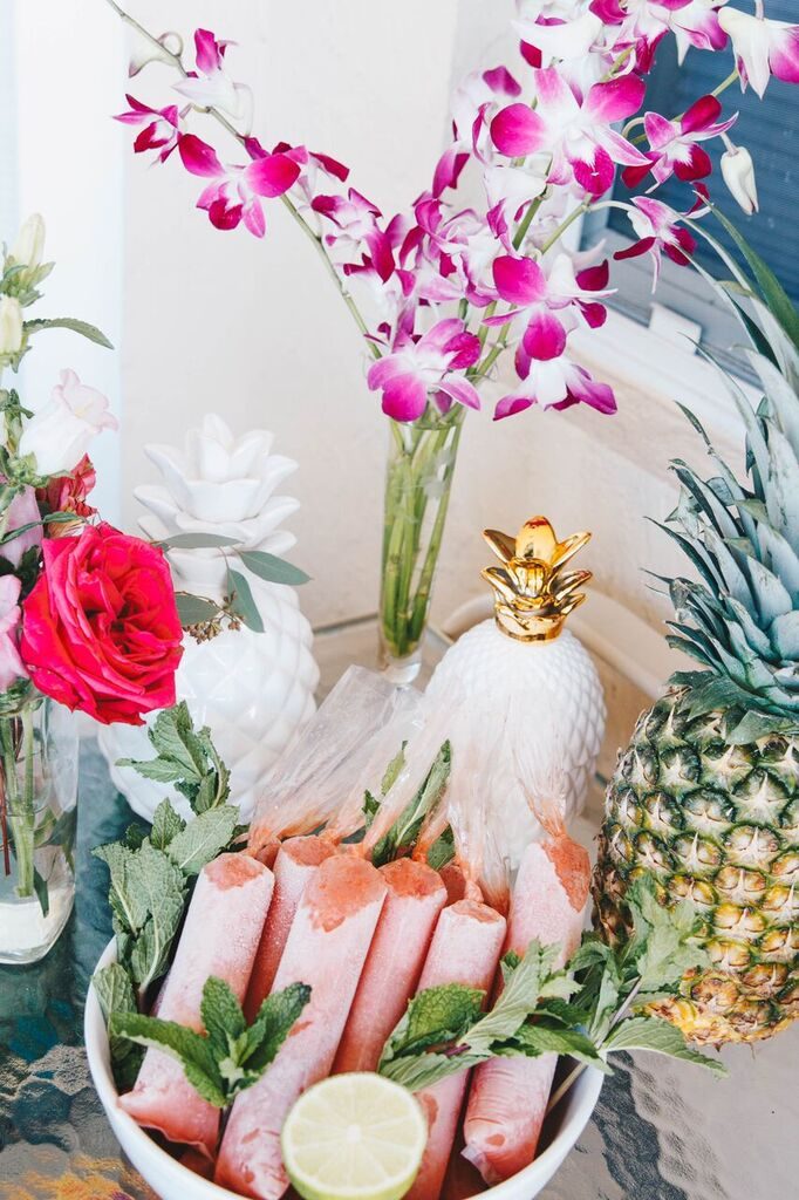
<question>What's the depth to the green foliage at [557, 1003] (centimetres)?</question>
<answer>approx. 82.9 cm</answer>
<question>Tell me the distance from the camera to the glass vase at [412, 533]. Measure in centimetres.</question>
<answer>approx. 108.2 cm</answer>
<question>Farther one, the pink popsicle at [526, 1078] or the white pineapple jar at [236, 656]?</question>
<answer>the white pineapple jar</answer>
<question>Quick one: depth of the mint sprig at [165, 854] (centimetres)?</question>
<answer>approx. 87.8 cm</answer>
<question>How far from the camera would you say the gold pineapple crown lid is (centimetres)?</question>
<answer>approx. 100.9 cm</answer>
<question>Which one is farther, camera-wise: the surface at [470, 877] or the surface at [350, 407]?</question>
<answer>the surface at [350, 407]</answer>
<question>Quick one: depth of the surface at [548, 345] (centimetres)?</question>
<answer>approx. 91.6 cm</answer>
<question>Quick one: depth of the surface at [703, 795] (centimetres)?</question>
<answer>approx. 89.6 cm</answer>
